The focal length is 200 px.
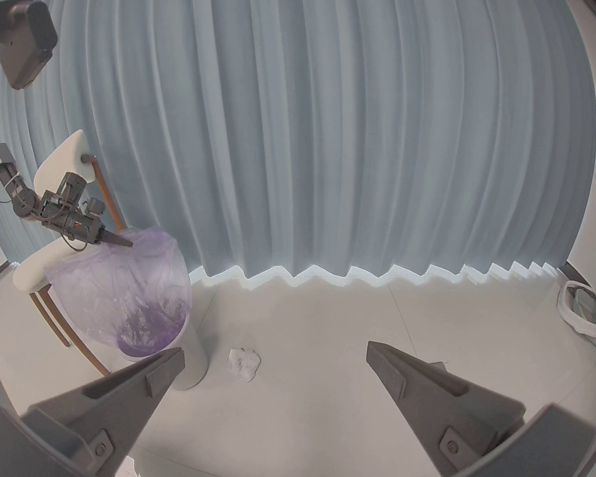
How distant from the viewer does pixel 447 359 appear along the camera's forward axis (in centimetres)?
52.6

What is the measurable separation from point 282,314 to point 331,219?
1.369ft

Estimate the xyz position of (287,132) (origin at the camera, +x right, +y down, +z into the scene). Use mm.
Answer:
(-28, -335, 599)

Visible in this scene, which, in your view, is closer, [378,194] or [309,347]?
[309,347]

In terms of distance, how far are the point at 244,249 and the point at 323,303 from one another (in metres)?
0.40

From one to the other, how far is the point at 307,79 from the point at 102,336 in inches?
36.56

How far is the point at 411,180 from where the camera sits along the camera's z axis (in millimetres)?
697

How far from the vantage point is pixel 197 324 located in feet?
2.26

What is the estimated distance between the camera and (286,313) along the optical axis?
748 mm

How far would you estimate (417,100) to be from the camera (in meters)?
0.55

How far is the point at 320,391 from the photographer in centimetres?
48.0

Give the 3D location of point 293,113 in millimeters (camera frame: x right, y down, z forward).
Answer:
(-7, -390, 576)

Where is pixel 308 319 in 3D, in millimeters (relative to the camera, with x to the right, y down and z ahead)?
(45, 303, 720)

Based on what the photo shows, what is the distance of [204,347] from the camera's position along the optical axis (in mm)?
595

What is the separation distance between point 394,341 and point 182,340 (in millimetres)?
665

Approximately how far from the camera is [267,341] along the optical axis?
0.63m

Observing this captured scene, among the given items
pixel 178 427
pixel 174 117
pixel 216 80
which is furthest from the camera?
pixel 174 117

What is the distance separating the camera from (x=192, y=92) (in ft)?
1.86

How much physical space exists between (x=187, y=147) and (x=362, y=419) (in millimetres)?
1029

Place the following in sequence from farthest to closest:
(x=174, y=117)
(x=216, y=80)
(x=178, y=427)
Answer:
1. (x=174, y=117)
2. (x=216, y=80)
3. (x=178, y=427)

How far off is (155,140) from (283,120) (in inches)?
20.54

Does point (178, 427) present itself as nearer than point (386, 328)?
Yes

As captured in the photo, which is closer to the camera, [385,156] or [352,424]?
[352,424]
